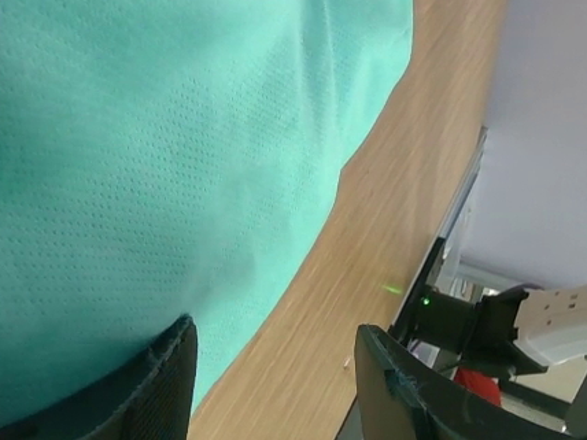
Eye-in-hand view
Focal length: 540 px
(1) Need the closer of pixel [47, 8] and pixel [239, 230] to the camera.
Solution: I'd say pixel [47, 8].
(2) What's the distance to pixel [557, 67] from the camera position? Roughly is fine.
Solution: 27 in or so.
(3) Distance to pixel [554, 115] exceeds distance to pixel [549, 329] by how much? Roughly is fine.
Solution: Around 8 in, I think.
